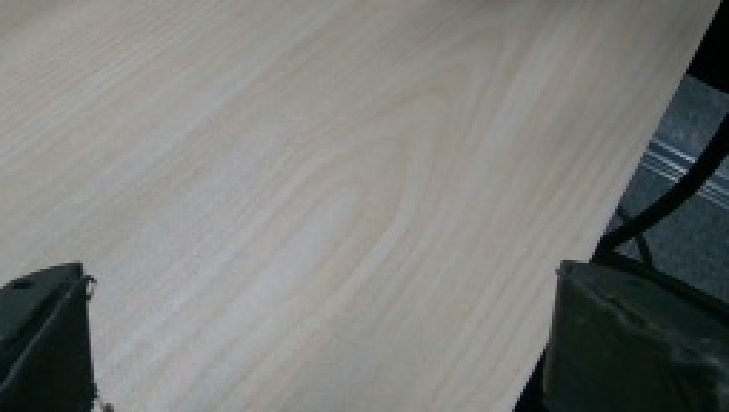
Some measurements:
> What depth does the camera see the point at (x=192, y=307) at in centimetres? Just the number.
13.8
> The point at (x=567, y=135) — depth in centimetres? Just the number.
21.2
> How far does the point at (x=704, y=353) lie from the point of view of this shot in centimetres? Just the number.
7.2
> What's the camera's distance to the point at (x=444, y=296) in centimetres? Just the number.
16.2
